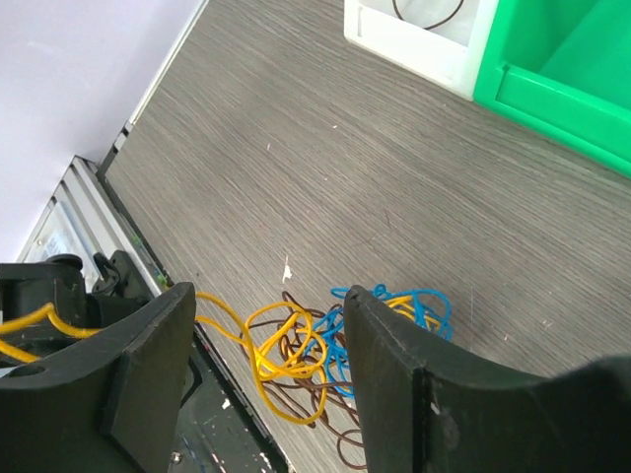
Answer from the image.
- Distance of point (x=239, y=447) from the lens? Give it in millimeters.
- Roughly 341 millimeters.
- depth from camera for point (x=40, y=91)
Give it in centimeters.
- Approximately 51.5 centimeters.
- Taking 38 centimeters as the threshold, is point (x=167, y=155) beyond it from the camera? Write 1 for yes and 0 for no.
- 1
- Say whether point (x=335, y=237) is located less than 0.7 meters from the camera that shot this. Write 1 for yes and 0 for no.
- 1
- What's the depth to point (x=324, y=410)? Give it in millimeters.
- It's 310 millimeters away.
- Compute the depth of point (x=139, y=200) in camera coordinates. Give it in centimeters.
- Depth: 48.7 centimeters.
